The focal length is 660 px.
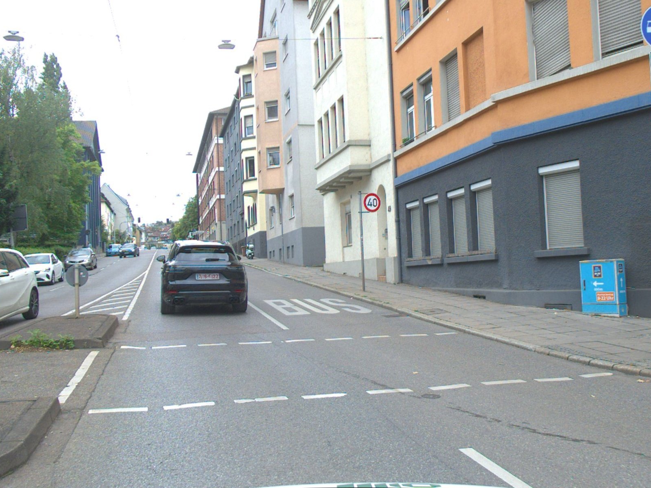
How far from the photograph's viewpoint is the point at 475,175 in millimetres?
16710

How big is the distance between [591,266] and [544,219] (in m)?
1.79

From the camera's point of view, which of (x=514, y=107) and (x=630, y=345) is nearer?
(x=630, y=345)

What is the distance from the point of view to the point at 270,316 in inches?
591

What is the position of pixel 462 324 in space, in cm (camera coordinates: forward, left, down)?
(1262, -266, 149)

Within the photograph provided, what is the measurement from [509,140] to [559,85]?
5.36ft

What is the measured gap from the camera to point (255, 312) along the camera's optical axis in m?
15.9

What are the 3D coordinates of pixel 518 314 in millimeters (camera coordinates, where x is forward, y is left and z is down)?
(13495, -4022, 1388)

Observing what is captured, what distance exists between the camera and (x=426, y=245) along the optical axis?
66.3 feet

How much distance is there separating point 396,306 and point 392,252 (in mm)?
6885

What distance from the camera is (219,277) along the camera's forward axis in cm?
1443

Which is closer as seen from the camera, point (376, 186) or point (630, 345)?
point (630, 345)

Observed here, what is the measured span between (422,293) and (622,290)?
7030mm

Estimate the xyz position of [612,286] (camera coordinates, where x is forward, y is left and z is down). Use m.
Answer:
(12.48, -5.55, 0.79)

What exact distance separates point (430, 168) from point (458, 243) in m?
2.40

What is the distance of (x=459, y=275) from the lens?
1800 centimetres

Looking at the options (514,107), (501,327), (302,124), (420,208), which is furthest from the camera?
(302,124)

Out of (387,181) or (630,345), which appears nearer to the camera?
(630,345)

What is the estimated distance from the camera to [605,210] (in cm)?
1300

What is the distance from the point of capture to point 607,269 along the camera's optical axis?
12.6 metres

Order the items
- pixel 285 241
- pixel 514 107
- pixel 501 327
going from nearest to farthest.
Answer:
pixel 501 327, pixel 514 107, pixel 285 241

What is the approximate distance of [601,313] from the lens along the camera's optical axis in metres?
12.7

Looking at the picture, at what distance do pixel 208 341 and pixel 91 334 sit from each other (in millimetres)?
1850
